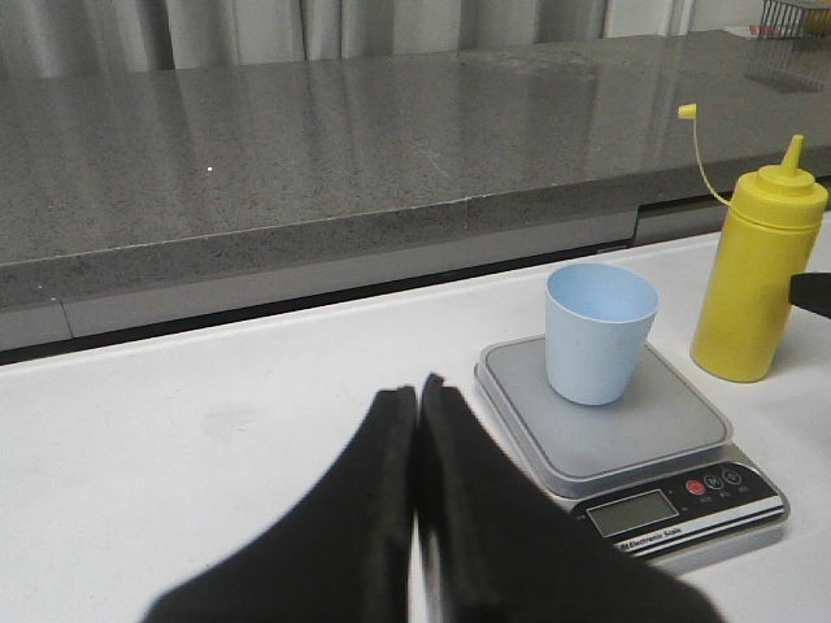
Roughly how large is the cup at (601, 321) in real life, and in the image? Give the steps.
True size ~ 10.0 cm
Opposite edges: (601, 264), (601, 404)
Size in the image = 404 - 264 = 140 px
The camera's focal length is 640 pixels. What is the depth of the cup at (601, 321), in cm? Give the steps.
Depth = focal length * true size / size in the image = 640 * 10.0 / 140 = 45.7 cm
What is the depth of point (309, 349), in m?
0.574
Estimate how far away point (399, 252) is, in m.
0.640
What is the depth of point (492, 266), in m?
0.694
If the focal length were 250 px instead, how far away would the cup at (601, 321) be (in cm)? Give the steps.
Depth = focal length * true size / size in the image = 250 * 10.0 / 140 = 17.9 cm
